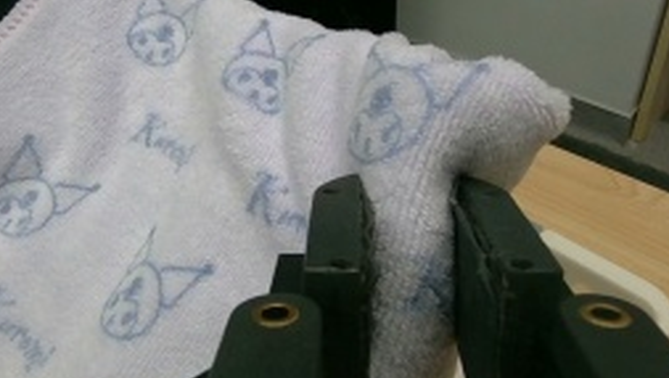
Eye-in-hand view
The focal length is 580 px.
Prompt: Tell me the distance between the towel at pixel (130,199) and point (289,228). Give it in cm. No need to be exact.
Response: 5 cm

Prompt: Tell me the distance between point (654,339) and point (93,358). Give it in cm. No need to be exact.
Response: 10 cm

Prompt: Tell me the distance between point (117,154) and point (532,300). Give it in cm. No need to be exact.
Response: 12 cm

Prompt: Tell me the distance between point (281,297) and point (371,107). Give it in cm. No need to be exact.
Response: 5 cm

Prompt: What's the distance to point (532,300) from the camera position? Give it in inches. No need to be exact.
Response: 3 in

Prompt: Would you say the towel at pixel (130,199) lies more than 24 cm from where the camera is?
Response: no

